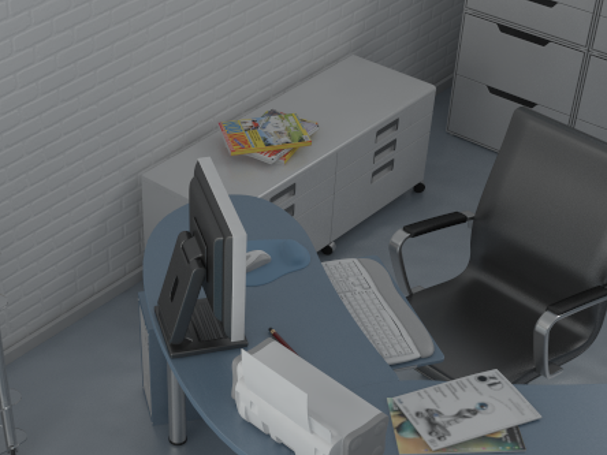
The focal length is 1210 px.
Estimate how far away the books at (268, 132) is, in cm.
448.4
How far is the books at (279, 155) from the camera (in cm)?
451.6
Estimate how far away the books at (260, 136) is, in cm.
445.7
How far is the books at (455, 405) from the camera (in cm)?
300.1
